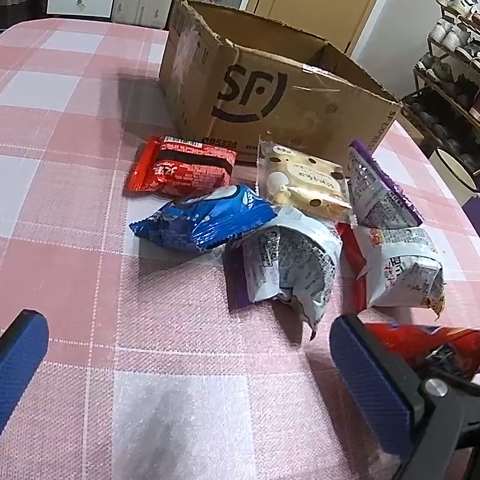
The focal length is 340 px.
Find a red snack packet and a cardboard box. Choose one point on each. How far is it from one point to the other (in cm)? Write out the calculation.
Red snack packet: pixel (172, 167), depth ≈ 29.4 cm
Cardboard box: pixel (242, 77), depth ≈ 28.5 cm
Gap across the image ≈ 10.4 cm
Depth gap = 29.4 - 28.5 = 0.9 cm
Total distance = √(gap across the image² + depth gap²) = √(10.4² + 0.9²) = 10.4 cm
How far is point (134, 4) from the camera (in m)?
2.12
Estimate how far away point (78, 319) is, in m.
0.21
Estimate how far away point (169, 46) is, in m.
0.41
